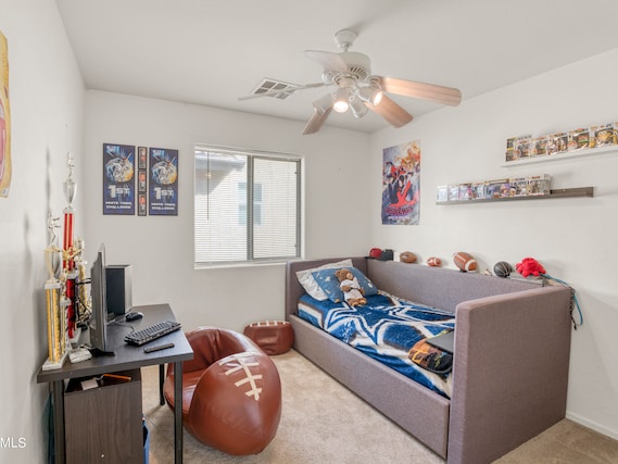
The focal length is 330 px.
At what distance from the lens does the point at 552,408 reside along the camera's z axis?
2.34 metres

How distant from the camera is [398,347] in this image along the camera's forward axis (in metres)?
2.32

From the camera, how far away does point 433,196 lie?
3492 millimetres

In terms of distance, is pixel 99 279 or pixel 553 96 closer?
pixel 99 279

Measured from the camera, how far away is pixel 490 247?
295cm

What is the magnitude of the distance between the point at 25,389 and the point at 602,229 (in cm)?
330

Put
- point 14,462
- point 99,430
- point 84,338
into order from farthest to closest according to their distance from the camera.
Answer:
1. point 84,338
2. point 99,430
3. point 14,462

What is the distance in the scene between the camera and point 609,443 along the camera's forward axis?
2189 mm

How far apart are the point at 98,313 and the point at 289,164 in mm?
2778

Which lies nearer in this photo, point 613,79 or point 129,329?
point 129,329

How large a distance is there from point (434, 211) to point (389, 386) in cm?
190

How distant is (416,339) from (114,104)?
126 inches

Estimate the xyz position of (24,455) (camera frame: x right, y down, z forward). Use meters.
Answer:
(-1.06, 0.83, 1.18)

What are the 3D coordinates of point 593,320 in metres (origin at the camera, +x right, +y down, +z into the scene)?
(1.95, 0.60, 2.35)

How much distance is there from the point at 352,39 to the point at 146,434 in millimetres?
2521

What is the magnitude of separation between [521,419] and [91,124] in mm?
3945

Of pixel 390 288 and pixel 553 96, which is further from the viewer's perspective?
pixel 390 288

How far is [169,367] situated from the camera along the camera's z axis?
2361mm

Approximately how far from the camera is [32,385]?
128 cm

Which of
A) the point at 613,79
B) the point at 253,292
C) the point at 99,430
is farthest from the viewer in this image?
the point at 253,292

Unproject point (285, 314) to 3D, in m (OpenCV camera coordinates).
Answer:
(-0.28, 0.94, 3.76)

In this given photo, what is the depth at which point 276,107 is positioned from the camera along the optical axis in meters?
3.33

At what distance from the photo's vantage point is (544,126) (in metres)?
2.60
